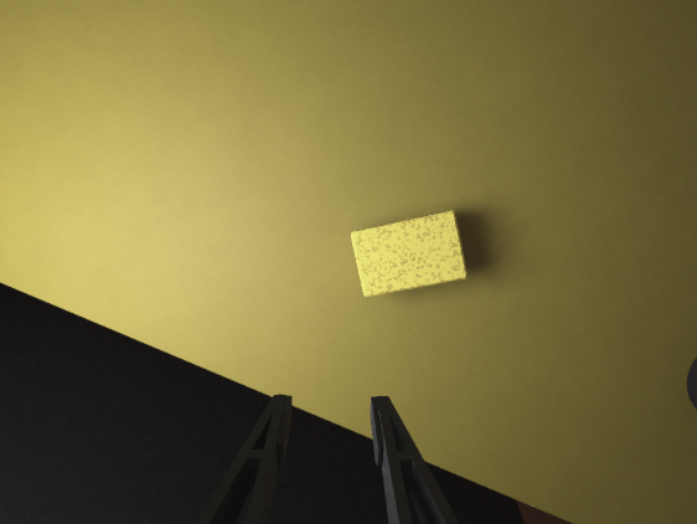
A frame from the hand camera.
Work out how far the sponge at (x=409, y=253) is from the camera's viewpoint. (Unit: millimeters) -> 355 millimetres
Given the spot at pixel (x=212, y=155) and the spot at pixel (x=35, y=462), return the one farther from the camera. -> The spot at pixel (x=35, y=462)
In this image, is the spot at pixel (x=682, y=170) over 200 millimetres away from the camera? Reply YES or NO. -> YES
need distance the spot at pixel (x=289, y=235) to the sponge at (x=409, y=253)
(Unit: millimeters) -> 135 millimetres
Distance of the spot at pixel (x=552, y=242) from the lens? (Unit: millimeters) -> 370 millimetres
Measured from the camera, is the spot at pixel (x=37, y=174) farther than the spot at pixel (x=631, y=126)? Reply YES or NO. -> YES
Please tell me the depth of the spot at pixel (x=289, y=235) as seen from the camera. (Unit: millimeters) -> 408 millimetres
